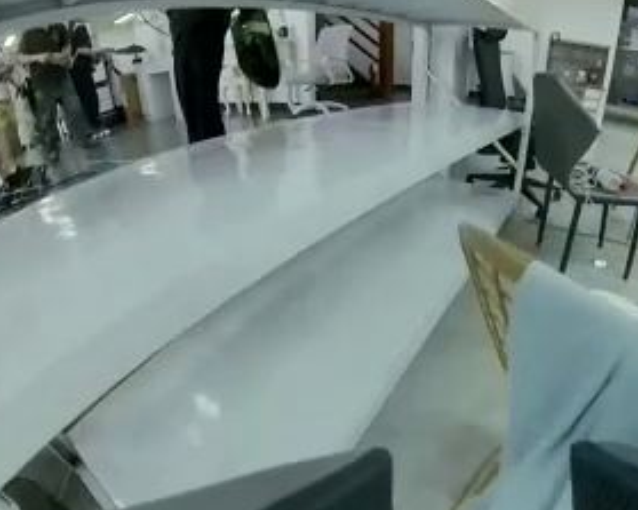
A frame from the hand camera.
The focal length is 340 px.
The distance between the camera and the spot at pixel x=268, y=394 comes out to 775 millimetres.
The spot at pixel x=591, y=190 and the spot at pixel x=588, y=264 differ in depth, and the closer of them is the spot at pixel x=591, y=190.
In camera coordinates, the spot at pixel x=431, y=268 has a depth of 1086 millimetres.
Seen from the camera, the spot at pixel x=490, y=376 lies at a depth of 872 millimetres.
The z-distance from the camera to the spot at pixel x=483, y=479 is 626 millimetres.
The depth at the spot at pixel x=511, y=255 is 163 millimetres.
